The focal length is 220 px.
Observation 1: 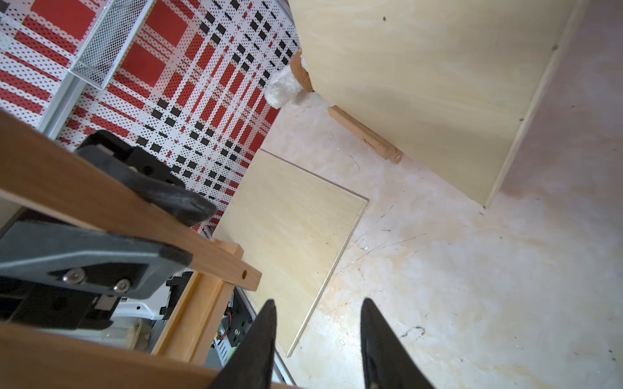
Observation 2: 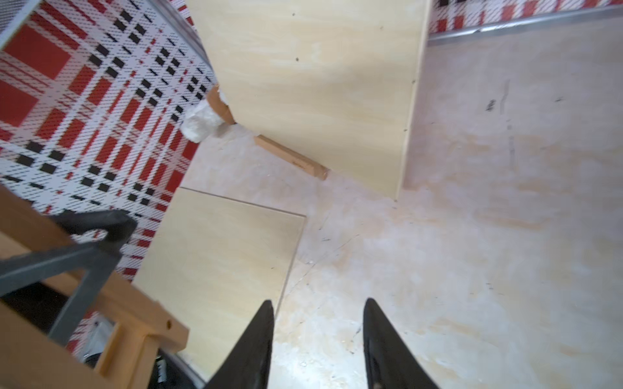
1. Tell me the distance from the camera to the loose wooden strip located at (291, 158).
426 millimeters
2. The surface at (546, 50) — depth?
354 millimeters
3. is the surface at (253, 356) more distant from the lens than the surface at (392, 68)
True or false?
false
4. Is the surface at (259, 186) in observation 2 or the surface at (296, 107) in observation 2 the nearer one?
the surface at (296, 107) in observation 2
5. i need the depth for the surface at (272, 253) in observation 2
426 millimeters
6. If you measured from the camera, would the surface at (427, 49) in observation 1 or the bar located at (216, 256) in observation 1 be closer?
the bar located at (216, 256) in observation 1
